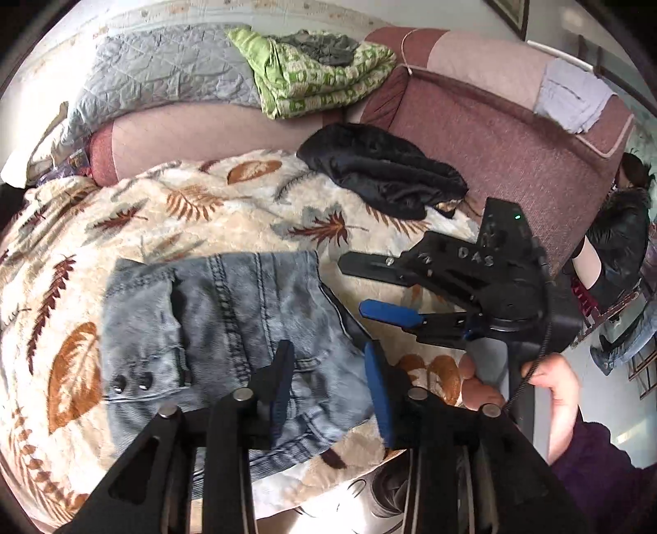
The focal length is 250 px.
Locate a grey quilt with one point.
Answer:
(164, 78)

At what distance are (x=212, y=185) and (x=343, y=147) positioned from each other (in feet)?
1.04

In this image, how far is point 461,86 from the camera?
45.3 cm

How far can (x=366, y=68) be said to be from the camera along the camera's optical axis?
53.7 centimetres

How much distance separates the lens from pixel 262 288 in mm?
219

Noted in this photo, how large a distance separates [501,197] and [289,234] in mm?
534

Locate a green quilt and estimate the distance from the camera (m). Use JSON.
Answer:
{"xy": [316, 74], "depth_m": 0.472}

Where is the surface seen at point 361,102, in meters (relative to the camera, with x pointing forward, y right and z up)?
(0.669, 0.110, 0.594)

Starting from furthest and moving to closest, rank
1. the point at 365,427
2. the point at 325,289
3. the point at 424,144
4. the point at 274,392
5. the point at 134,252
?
1. the point at 424,144
2. the point at 134,252
3. the point at 325,289
4. the point at 365,427
5. the point at 274,392

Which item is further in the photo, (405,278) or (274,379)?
(405,278)

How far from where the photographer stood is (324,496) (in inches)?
6.56

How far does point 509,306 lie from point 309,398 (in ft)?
0.48

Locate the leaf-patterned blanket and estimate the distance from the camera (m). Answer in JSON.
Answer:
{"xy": [205, 214], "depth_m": 0.369}

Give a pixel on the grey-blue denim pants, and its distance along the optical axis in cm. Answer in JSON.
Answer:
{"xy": [214, 329], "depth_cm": 18.0}

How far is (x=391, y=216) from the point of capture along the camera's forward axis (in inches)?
17.90

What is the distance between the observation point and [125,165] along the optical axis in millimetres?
448

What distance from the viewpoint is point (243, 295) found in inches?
8.26

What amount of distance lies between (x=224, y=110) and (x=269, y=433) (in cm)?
72.2

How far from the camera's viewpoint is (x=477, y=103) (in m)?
0.46

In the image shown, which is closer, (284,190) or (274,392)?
(274,392)

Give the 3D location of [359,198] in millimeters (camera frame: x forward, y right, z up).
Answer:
(468, 62, 163)

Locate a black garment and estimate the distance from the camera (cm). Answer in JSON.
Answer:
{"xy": [382, 173], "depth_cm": 49.6}
